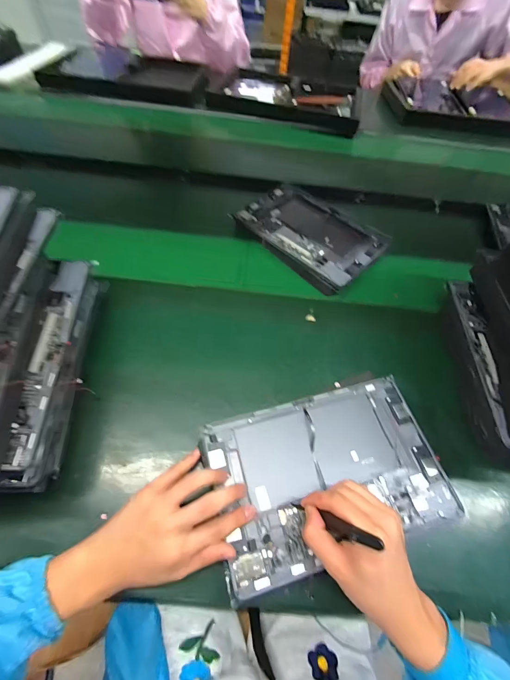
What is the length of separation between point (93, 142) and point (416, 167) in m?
1.070

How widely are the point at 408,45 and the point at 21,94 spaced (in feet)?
4.140

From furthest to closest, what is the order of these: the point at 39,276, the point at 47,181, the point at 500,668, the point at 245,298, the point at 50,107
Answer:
the point at 50,107 → the point at 47,181 → the point at 245,298 → the point at 39,276 → the point at 500,668

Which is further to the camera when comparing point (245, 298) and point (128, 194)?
point (128, 194)

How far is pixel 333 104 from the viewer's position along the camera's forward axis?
0.903 meters

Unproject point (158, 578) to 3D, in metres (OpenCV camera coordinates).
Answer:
(-0.083, 0.205, 0.262)

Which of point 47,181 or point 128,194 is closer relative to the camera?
point 47,181

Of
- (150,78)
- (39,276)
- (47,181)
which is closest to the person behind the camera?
(39,276)

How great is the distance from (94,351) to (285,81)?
1.038 m

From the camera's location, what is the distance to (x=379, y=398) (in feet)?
1.294

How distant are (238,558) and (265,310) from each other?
1.072 ft

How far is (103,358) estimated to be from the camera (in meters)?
0.408

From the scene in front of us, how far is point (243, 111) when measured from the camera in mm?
975

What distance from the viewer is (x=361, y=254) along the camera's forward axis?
1.763ft

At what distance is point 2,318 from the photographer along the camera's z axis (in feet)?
0.927

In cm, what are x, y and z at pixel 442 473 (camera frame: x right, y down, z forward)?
(21.4, 15.3, 34.8)

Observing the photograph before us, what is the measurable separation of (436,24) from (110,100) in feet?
3.565

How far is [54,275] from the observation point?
0.375m

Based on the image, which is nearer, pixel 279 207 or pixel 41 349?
pixel 41 349

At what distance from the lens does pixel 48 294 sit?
35.6 cm

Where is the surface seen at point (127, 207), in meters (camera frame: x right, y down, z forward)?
(-0.417, -0.435, 0.996)

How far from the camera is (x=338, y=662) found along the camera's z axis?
0.398m

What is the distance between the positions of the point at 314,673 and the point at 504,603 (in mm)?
252
